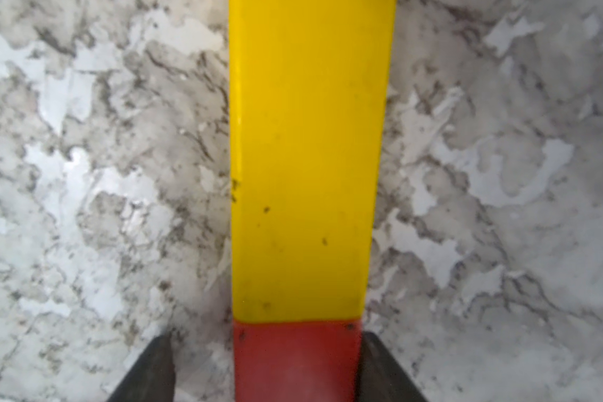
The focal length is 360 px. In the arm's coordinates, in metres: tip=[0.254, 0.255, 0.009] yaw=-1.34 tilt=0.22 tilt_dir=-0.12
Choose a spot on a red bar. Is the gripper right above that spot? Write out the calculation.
Red bar: pixel (294, 395)
Where the gripper would land: (256, 357)
Gap right in the picture ~ 0.008 m
Gap up in the picture ~ -0.001 m
Picture right, in the arm's axes = (cos(yaw), sin(yaw)) = (cos(-1.34), sin(-1.34)) = (0.229, -0.973)
Picture up, in the arm's axes = (-sin(yaw), cos(yaw)) = (0.973, 0.229)
Move = gap right * picture right + gap up * picture up = 0.008 * (0.229, -0.973) + (-0.001) * (0.973, 0.229) = (0.001, -0.008) m
Target = tip + move = (0.254, 0.255) + (0.001, -0.008) = (0.255, 0.247) m
Length of the move = sqrt(0.001**2 + (-0.008)**2) = 0.008 m
Lined up (within 0.02 m)? 0.008 < 0.02, so yes
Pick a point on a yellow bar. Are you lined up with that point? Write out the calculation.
Yellow bar: pixel (310, 84)
Where the gripper would land: (256, 357)
Gap right in the picture ~ 0.008 m
Gap up in the picture ~ 0.068 m
Picture right, in the arm's axes = (cos(yaw), sin(yaw)) = (cos(-1.34), sin(-1.34)) = (0.229, -0.973)
Picture up, in the arm's axes = (-sin(yaw), cos(yaw)) = (0.973, 0.229)
Move = gap right * picture right + gap up * picture up = 0.008 * (0.229, -0.973) + 0.068 * (0.973, 0.229) = (0.068, 0.008) m
Target = tip + move = (0.254, 0.255) + (0.068, 0.008) = (0.322, 0.263) m
Length of the move = sqrt(0.068**2 + 0.008**2) = 0.068 m
Lined up (within 0.02 m)? 0.068 >= 0.02, so no
